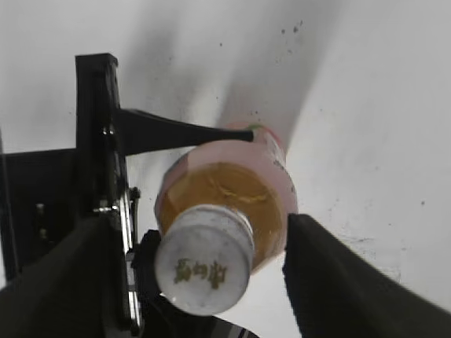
whats the distance gripper tips -> the bottle
Report lengths in cm. Tell me briefly. Answer: Distance from the claw tips to the bottle is estimated at 3.5 centimeters.
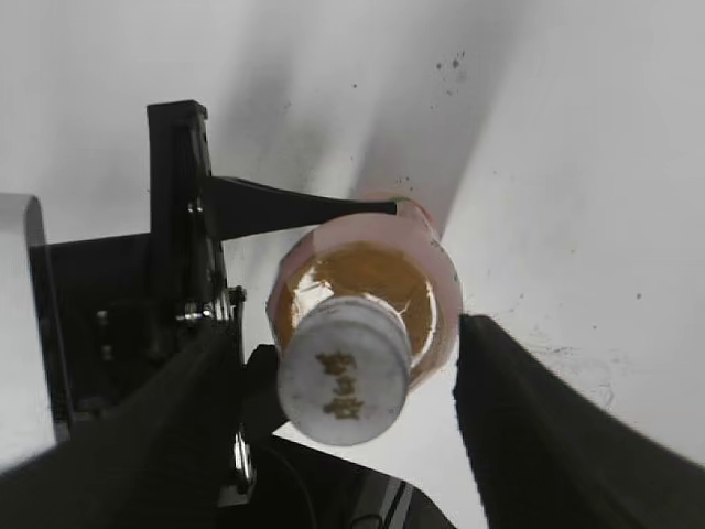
whats the distance gripper tips -> the white cap
Report lengths in cm. Tell me briefly. Answer: Distance from the claw tips to the white cap is estimated at 0.5 centimeters.
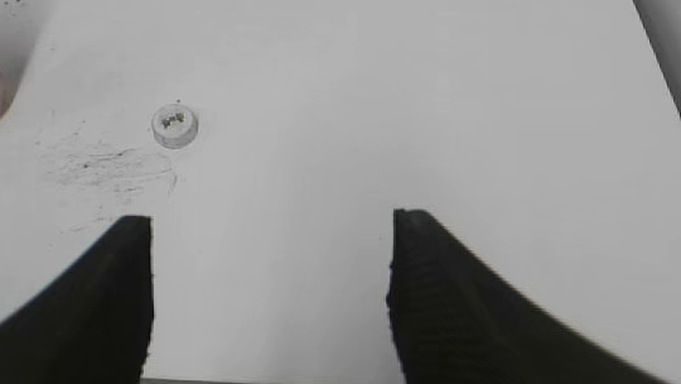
whats the distance gripper tips -> the white cap at (174, 124)
Report lengths in cm. Tell me briefly. Answer: Distance from the claw tips to the white cap at (174, 124) is estimated at 31.0 centimeters.
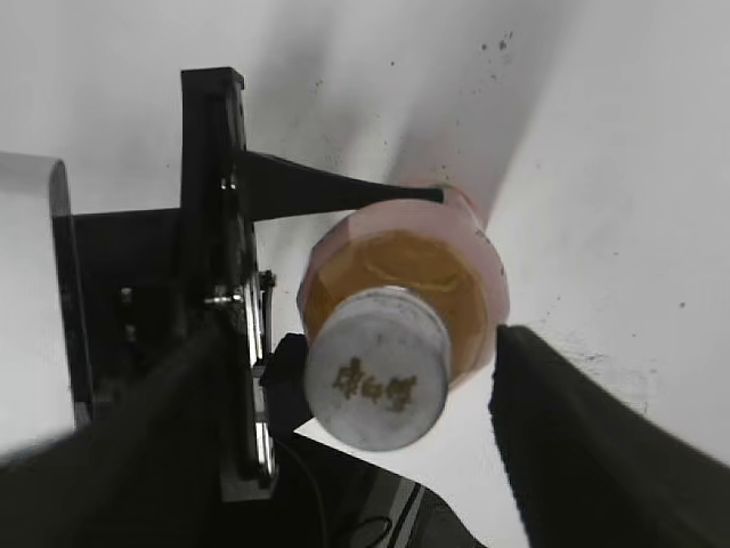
whats the distance gripper tips -> the white cap
Report lengths in cm. Tell me briefly. Answer: Distance from the claw tips to the white cap is estimated at 1.0 centimeters.
